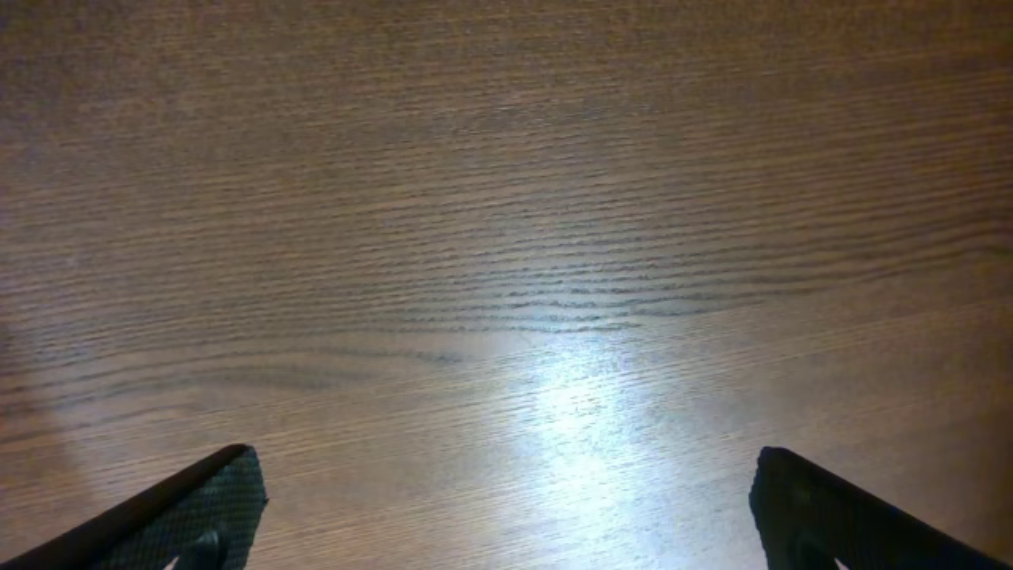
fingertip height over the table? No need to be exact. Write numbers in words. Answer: One hundred three millimetres
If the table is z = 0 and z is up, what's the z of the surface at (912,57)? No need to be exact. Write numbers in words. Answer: Zero millimetres
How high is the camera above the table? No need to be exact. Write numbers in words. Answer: One hundred seventy-six millimetres
